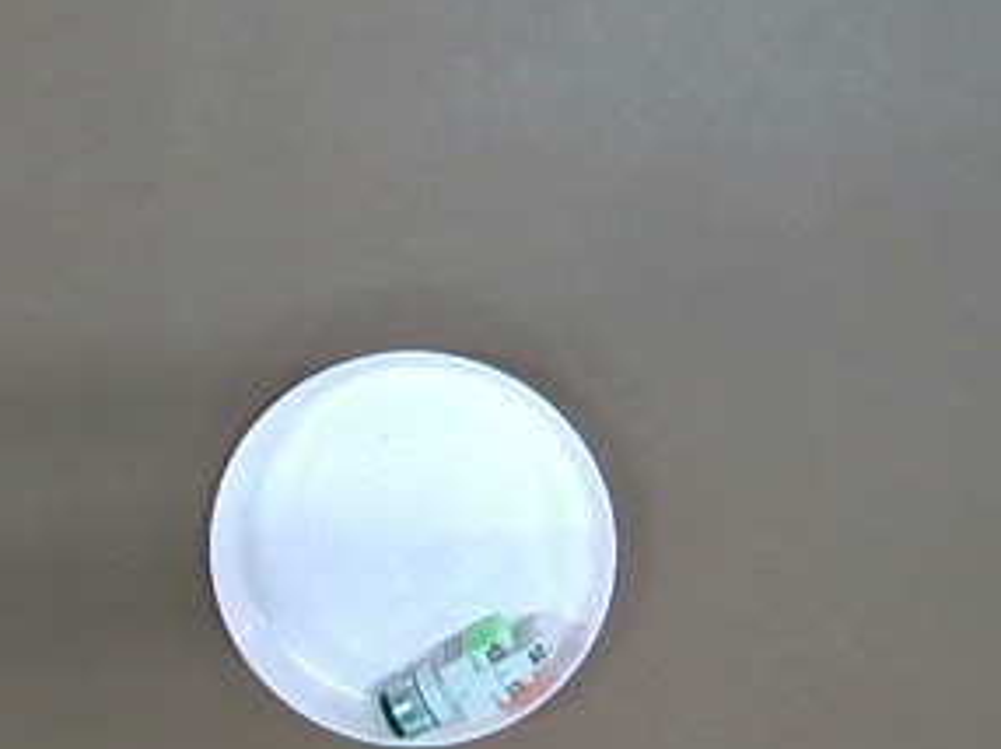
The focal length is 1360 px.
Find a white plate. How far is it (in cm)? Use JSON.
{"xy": [411, 498], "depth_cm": 62.8}
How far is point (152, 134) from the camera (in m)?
0.614
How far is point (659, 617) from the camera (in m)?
0.636
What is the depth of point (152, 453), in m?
0.631
